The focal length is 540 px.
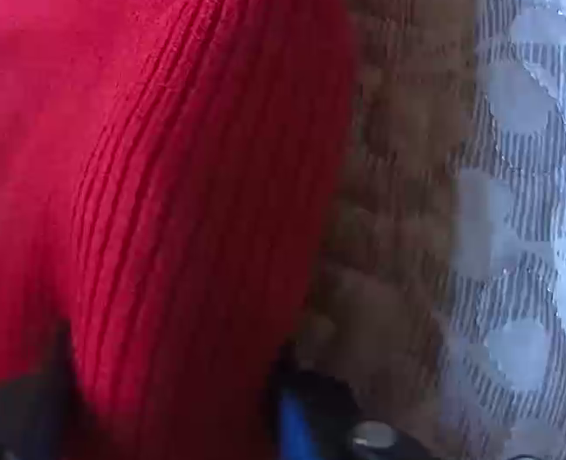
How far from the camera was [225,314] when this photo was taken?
3.83 inches

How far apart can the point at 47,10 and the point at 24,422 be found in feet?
0.45

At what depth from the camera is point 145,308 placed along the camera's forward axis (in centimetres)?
9.3

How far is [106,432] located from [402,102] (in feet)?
0.33

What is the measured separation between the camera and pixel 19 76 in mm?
153

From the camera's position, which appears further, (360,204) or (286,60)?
(360,204)

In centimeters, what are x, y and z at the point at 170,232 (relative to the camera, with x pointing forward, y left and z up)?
(9.3, 2.0, 0.0)

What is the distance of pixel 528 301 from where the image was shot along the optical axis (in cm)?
11.0

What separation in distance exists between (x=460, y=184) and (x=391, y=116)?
24mm

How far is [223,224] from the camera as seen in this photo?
0.10m

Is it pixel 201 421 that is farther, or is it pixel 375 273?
pixel 375 273

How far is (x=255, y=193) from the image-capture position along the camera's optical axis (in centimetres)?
9.9

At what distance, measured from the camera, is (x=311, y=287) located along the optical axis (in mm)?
130

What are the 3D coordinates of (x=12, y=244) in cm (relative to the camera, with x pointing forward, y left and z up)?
(13.6, 7.5, -0.5)

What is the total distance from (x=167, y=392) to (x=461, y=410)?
0.214 feet

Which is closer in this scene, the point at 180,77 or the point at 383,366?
the point at 180,77

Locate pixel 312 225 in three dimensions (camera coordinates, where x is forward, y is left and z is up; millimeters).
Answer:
(107, -6, 1)

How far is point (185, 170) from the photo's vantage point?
9.4 cm

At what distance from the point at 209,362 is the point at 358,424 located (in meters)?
0.03

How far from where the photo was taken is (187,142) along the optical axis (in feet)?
0.31

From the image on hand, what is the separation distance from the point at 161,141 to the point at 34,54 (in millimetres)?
92
